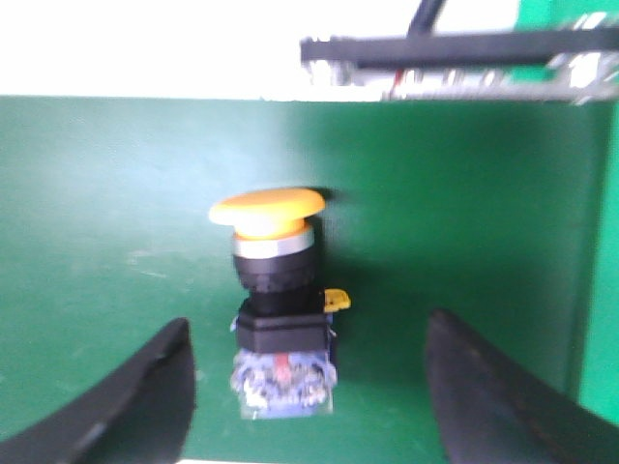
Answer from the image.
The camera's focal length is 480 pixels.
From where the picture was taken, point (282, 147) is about 7 inches away.
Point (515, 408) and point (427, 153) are 5 inches apart.
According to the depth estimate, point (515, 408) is 3 inches from the camera.
